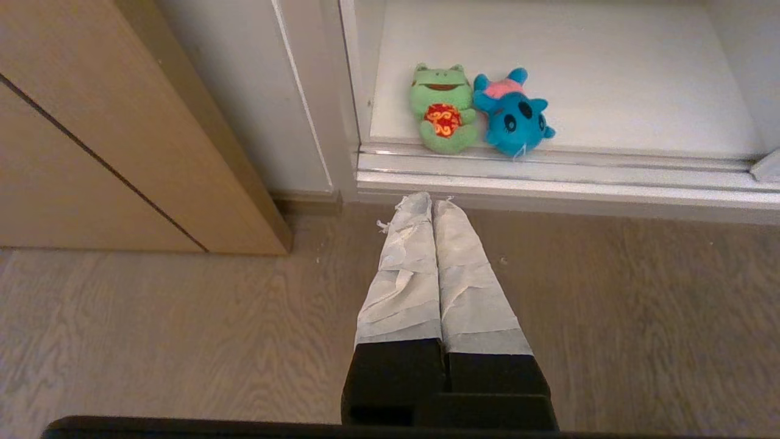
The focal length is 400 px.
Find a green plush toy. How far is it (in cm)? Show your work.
Position in the image: (445, 113)
Endpoints: (436, 70), (451, 154)
Size in the image = sqrt((451 - 436)^2 + (154 - 70)^2) = 85 px
Physical size ≈ 16.5 cm
Distance = focal length * physical size / size in the image = 400 * 16.5 / 85 = 77.6 cm
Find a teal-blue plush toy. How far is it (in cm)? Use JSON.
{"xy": [518, 130], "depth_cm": 69.6}
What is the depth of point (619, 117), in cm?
80.5
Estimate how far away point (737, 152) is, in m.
0.77
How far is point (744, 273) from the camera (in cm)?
74.4
